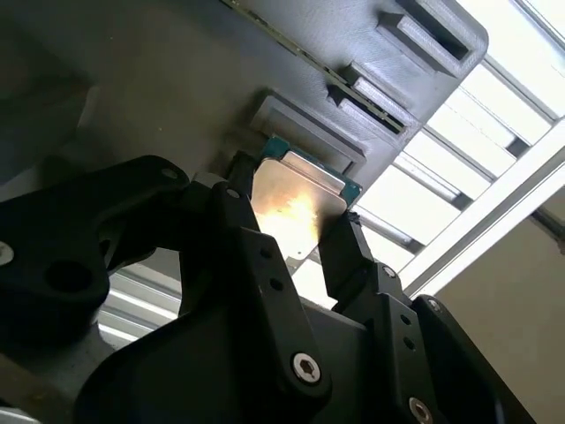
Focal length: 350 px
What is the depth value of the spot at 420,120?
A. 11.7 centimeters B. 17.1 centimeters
B. 17.1 centimeters

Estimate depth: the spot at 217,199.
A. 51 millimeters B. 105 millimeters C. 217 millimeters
B. 105 millimeters

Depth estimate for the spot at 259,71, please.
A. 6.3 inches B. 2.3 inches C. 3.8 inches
A. 6.3 inches

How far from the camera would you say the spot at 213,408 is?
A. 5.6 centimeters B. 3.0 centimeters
A. 5.6 centimeters

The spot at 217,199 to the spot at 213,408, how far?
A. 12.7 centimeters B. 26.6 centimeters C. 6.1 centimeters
C. 6.1 centimeters

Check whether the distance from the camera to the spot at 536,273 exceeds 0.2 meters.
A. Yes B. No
A. Yes

